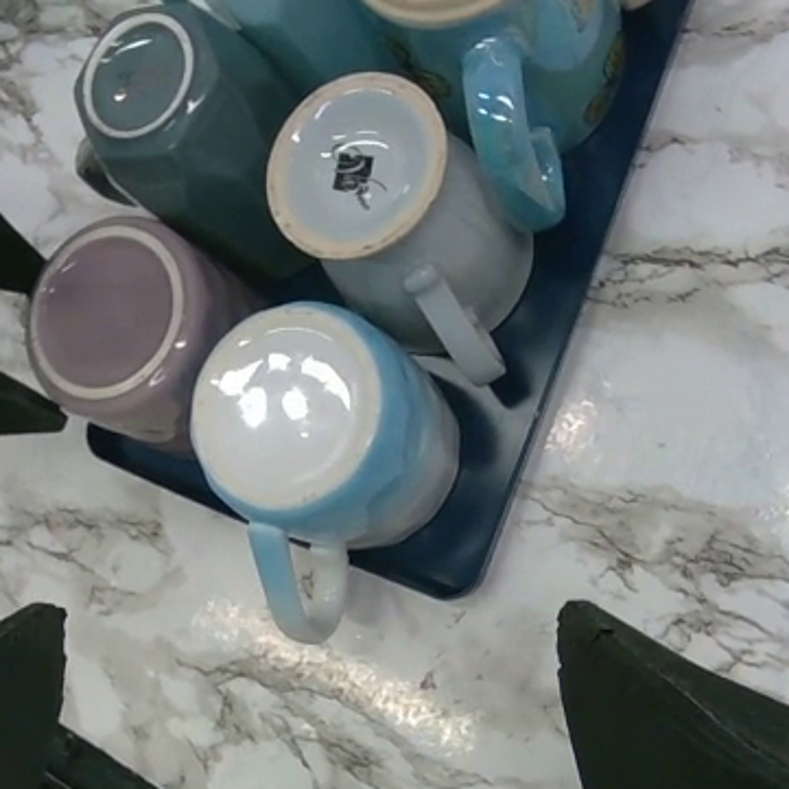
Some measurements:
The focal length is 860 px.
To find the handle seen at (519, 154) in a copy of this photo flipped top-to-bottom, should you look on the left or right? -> right
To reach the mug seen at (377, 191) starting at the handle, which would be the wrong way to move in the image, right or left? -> right
